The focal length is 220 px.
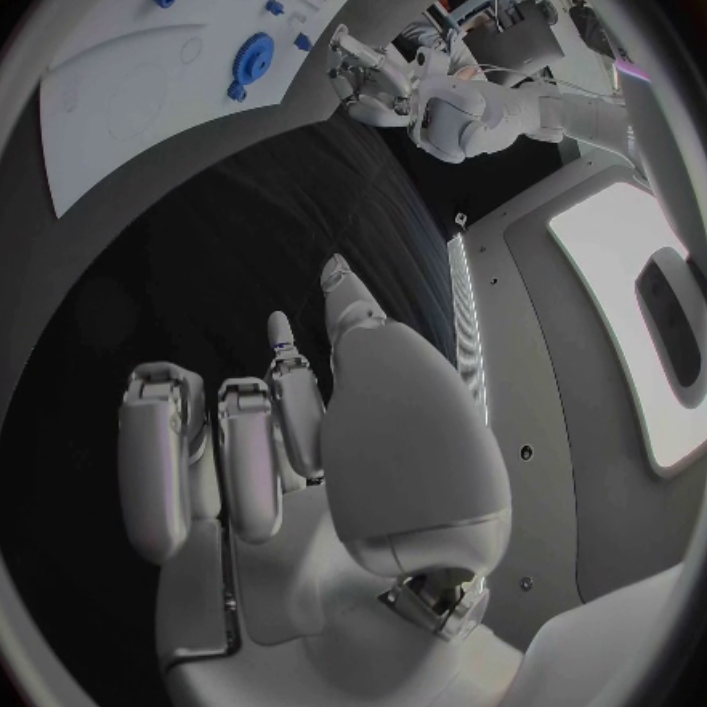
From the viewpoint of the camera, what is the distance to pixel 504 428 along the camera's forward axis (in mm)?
1209

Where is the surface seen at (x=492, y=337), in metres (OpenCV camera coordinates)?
(1.167, -0.109, 1.590)

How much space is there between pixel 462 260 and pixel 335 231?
2.048m

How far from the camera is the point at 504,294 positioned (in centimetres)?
167.0

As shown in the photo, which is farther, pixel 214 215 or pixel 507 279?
pixel 507 279

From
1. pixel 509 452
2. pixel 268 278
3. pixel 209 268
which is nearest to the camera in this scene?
pixel 209 268

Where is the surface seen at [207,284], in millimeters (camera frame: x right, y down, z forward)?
(-377, -146, 467)

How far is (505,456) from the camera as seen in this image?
1120mm

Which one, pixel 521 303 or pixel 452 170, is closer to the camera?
pixel 521 303

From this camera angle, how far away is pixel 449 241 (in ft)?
8.811

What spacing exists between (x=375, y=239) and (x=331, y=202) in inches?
13.19

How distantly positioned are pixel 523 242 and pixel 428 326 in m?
1.440

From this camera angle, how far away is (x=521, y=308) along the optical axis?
4.815 feet

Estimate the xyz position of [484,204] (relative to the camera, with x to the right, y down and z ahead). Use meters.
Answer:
(1.717, -1.534, 2.251)

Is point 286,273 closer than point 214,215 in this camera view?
No

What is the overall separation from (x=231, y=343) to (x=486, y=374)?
1690 mm

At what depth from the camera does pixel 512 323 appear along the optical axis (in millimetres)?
1495

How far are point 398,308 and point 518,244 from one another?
5.583 feet

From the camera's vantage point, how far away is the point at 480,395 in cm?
141.6

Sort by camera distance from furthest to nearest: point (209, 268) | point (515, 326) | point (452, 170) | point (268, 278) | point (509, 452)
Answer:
1. point (452, 170)
2. point (515, 326)
3. point (509, 452)
4. point (268, 278)
5. point (209, 268)

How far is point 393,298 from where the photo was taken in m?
1.143

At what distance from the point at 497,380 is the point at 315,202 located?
59.98 inches

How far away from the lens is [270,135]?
13.50 inches
